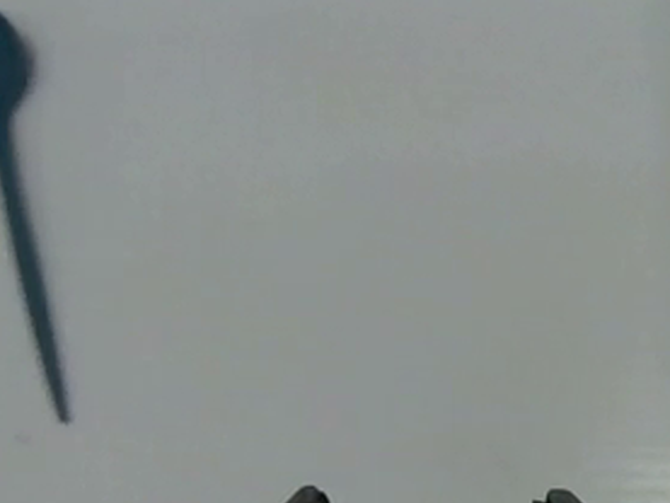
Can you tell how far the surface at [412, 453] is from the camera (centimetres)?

29.0

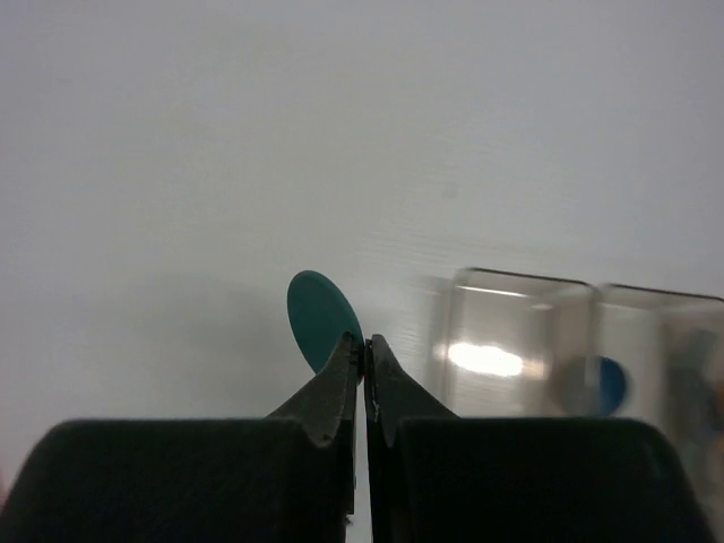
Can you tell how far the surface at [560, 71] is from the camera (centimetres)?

32.6

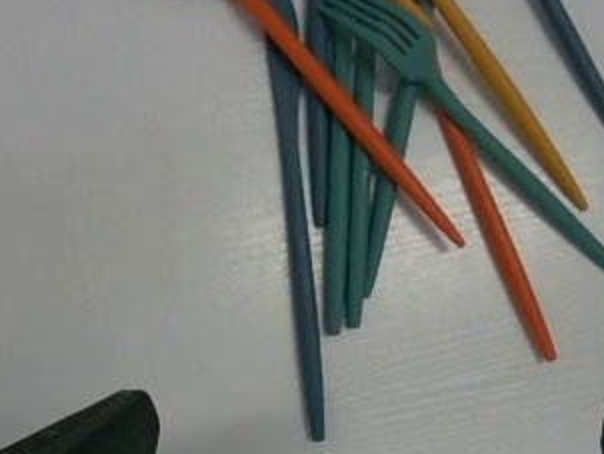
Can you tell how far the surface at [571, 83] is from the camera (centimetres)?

33.1

